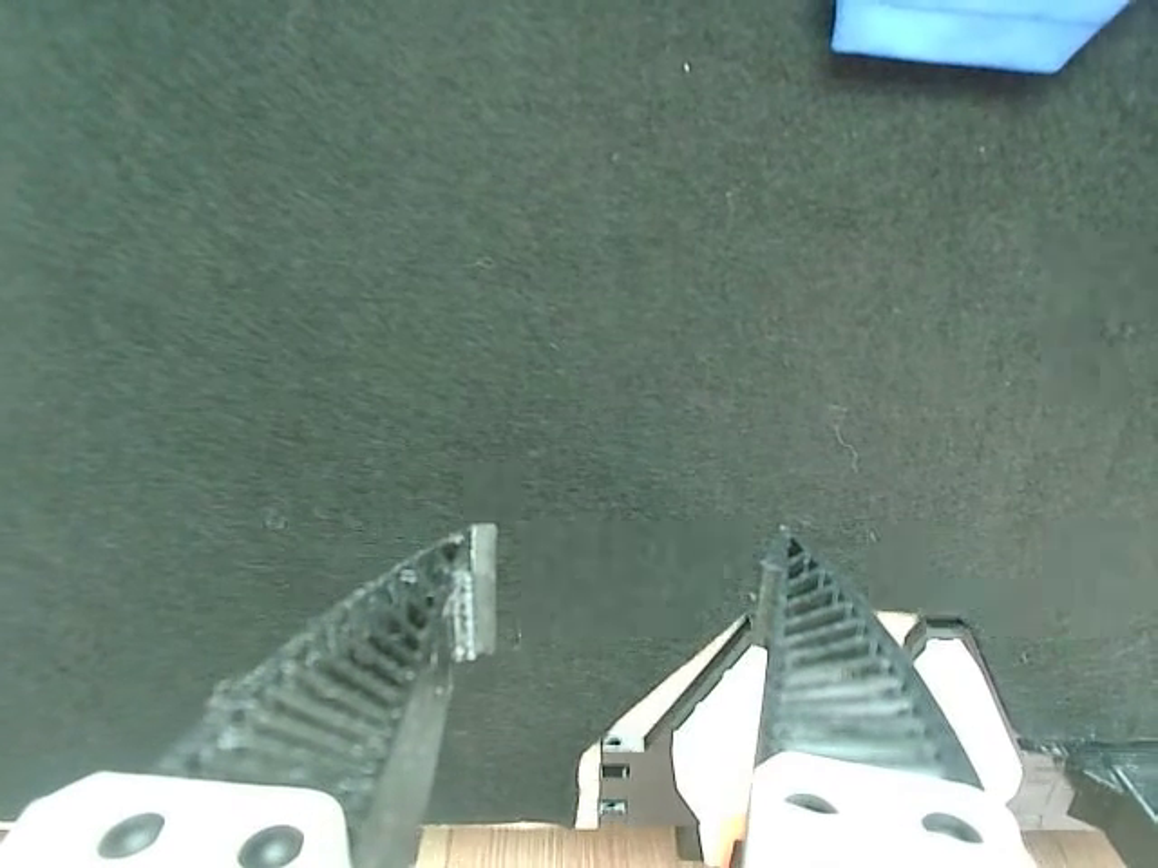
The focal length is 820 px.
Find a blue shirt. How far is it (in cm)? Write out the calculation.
Location: (967, 31)
Endpoints: (831, 37), (1093, 37)
Span in pixels = 1093 - 831 = 262 px
True span ≈ 6.0 cm
Depth = focal length * true span / span in pixels = 820 * 6.0 / 262 = 18.8 cm
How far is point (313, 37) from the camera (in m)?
0.20
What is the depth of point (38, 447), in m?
0.24
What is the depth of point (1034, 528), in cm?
25.6
